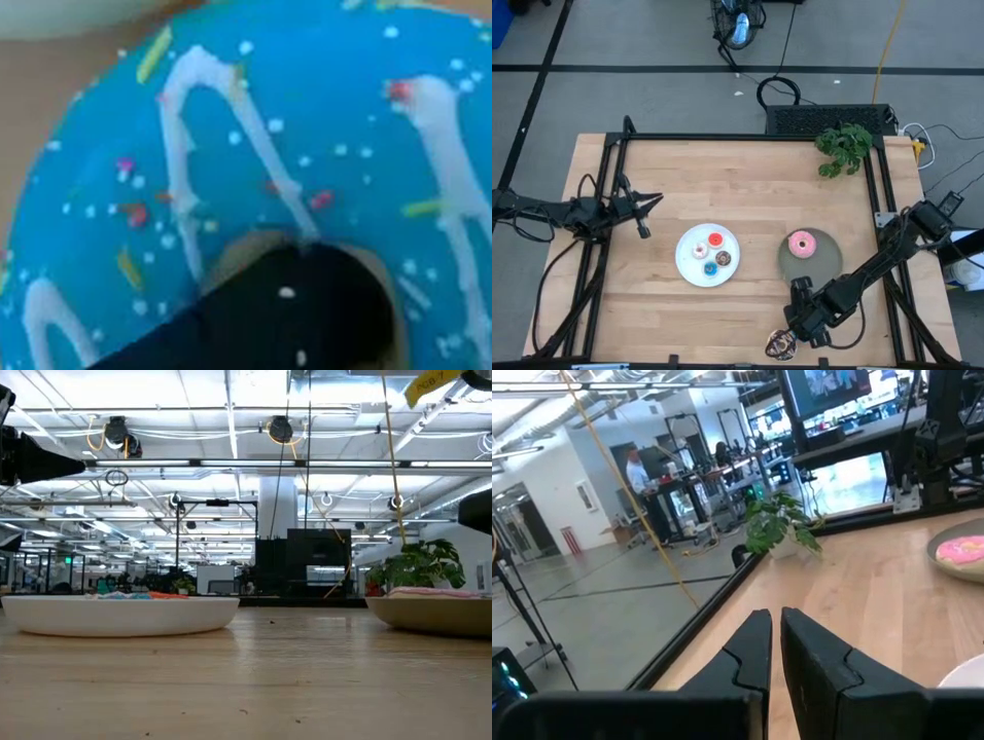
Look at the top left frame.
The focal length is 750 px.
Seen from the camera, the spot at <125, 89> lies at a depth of 90 mm.
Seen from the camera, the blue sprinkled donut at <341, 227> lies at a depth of 83 mm.
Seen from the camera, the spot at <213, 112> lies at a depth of 85 mm.
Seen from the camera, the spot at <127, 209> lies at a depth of 90 mm.
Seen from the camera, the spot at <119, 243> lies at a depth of 91 mm.
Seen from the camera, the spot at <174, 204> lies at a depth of 88 mm.
